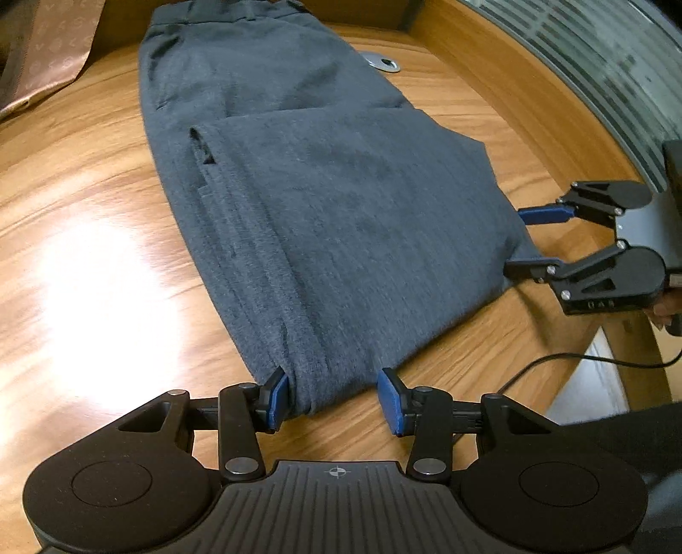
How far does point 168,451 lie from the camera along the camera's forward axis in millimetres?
54

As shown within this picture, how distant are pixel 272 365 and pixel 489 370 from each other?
0.142m

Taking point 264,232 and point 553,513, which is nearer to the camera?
point 553,513

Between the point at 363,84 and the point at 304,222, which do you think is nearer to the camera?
the point at 304,222

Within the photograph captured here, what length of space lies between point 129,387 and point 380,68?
0.404 meters

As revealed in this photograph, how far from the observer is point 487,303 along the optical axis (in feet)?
0.709

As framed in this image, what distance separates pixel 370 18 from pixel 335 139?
378mm

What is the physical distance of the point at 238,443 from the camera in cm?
6.3

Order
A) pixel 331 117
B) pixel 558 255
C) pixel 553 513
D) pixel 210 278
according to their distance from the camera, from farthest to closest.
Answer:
1. pixel 558 255
2. pixel 331 117
3. pixel 210 278
4. pixel 553 513

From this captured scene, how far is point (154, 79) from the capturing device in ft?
0.642

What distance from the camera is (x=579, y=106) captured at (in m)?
0.294

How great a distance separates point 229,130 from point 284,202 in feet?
0.212

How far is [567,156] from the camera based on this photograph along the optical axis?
13.58 inches

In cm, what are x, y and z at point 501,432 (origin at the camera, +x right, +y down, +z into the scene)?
(3.8, 3.5, 6.4)

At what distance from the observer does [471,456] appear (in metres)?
0.163

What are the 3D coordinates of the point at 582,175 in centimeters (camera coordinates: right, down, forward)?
(33.9, -15.9, 33.8)

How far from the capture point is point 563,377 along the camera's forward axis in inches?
8.31

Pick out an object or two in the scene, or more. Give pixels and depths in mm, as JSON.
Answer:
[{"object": "wooden table", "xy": [85, 179], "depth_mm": 165}]
